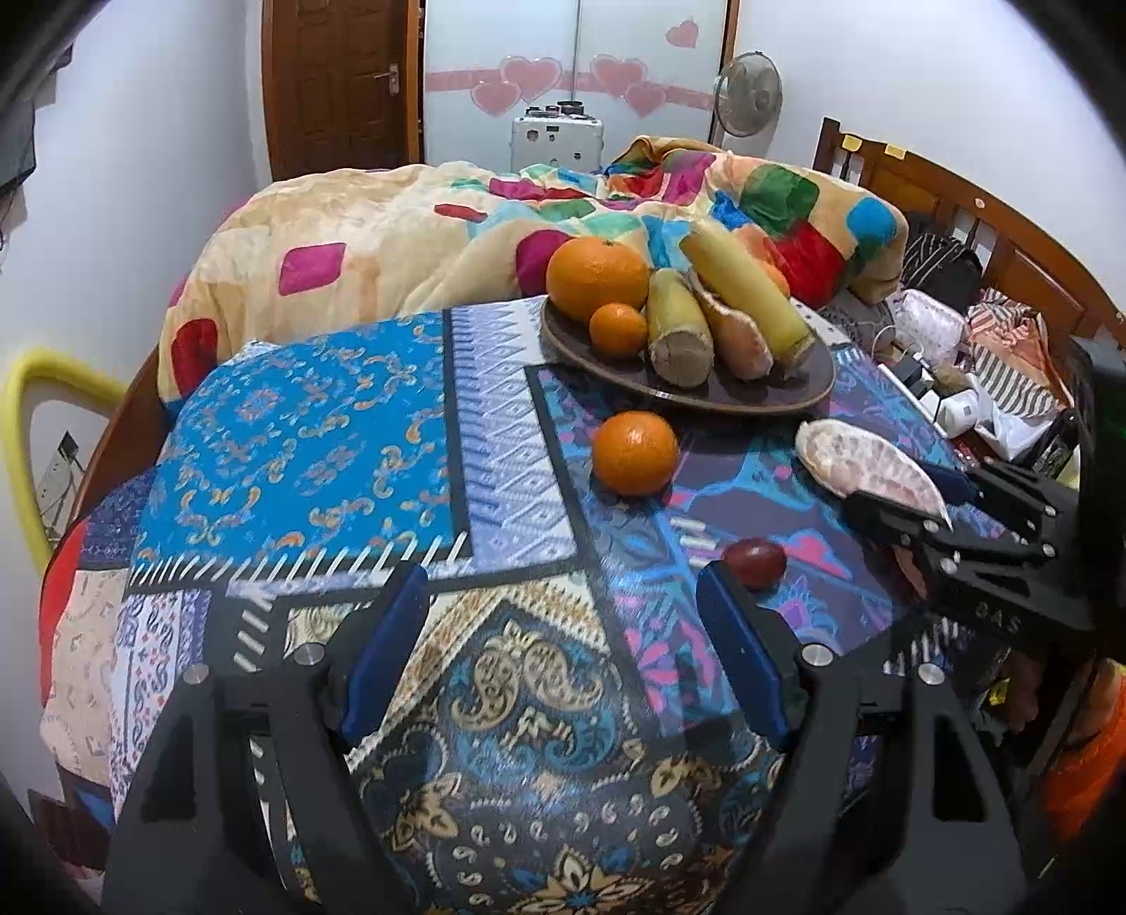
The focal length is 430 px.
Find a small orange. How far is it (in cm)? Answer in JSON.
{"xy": [635, 452], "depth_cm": 17.0}
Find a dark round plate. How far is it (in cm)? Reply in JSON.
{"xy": [725, 386], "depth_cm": 23.4}
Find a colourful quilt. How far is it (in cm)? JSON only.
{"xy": [342, 249], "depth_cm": 45.5}
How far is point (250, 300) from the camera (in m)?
0.44
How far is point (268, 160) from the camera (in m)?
1.62
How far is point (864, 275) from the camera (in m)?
0.61
